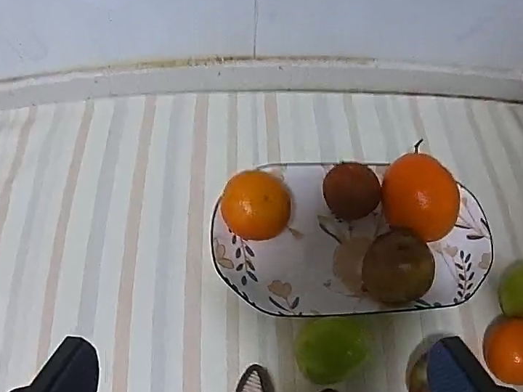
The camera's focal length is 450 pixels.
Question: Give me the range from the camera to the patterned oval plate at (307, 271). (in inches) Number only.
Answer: 15.9

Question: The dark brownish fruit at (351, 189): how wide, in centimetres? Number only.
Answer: 5.3

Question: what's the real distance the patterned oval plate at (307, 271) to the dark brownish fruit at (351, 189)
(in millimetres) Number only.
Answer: 85

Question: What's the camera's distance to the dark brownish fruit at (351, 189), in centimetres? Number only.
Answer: 39.5

